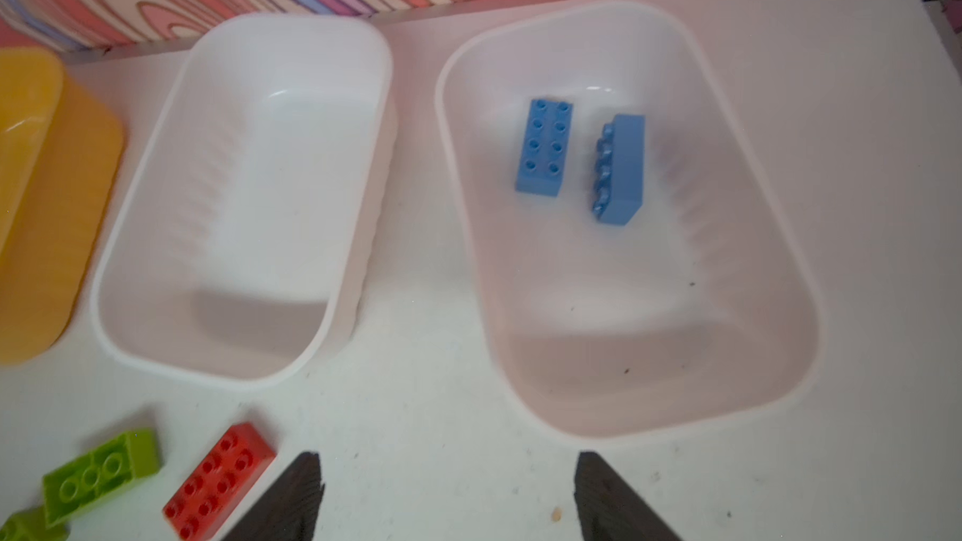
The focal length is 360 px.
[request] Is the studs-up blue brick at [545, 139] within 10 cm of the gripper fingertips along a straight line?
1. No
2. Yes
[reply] 1
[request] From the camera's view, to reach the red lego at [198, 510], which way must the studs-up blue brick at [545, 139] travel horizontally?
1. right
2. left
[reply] 2
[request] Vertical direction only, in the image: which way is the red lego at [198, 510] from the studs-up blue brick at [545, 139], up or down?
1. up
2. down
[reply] 2
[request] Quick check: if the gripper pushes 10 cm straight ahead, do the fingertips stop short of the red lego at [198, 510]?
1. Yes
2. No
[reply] 2
